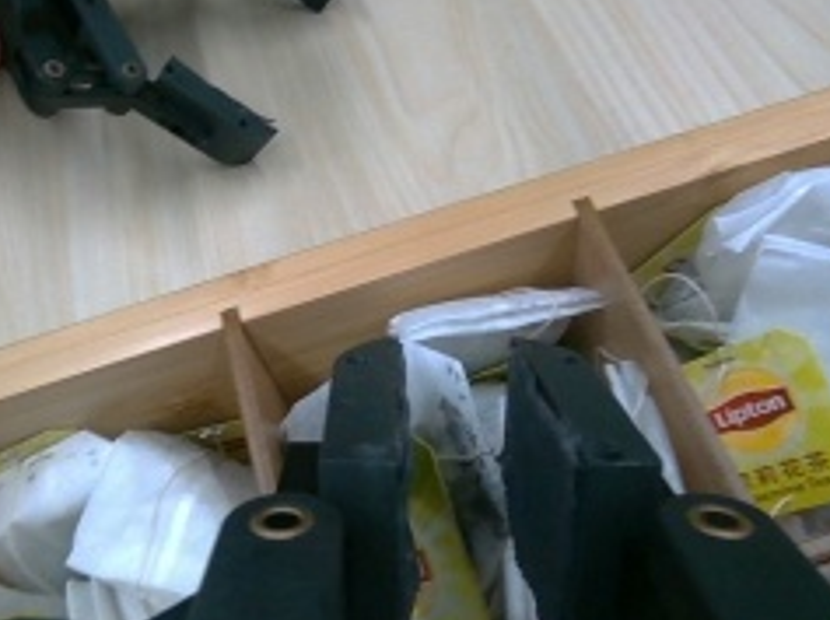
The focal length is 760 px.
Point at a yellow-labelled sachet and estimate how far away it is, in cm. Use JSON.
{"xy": [779, 415], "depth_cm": 13.3}
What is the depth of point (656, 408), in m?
0.130
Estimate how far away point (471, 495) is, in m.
0.114
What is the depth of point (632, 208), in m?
0.146
